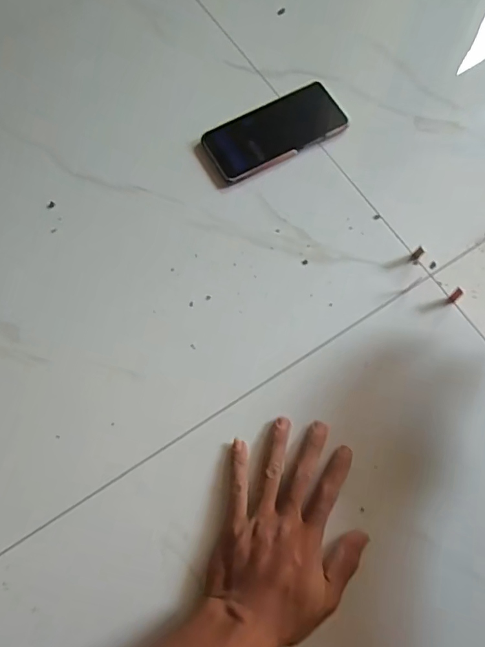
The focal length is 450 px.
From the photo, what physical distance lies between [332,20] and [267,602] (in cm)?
68.4

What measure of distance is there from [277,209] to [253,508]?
32.1 cm

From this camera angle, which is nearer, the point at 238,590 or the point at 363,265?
the point at 238,590

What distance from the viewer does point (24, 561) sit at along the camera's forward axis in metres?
0.425

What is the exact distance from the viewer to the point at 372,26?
157.2cm

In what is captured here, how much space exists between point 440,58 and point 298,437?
70.22 inches

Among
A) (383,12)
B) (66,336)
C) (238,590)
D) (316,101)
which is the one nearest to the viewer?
(238,590)

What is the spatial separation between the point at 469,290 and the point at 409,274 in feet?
0.212

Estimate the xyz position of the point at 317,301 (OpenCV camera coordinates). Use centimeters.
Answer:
(8.1, -2.3, 48.9)

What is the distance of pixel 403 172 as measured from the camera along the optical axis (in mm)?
582

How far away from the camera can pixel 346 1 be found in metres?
0.610

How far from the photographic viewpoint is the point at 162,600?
0.401 meters

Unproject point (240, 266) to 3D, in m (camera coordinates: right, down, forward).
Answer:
(-0.003, -0.064, 0.506)

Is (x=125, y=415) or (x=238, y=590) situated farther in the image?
(x=125, y=415)

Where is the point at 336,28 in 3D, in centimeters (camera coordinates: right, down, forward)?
(12.6, -39.5, 60.6)

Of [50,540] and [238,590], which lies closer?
[238,590]

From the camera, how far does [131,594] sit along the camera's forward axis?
40.7cm

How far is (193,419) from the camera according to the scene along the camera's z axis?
455 mm

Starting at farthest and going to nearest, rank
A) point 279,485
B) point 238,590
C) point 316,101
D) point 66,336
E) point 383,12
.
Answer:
point 383,12
point 316,101
point 66,336
point 279,485
point 238,590

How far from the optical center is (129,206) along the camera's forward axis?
529 millimetres

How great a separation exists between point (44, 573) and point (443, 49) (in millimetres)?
1975

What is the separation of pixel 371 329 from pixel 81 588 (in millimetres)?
375

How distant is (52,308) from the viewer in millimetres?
491
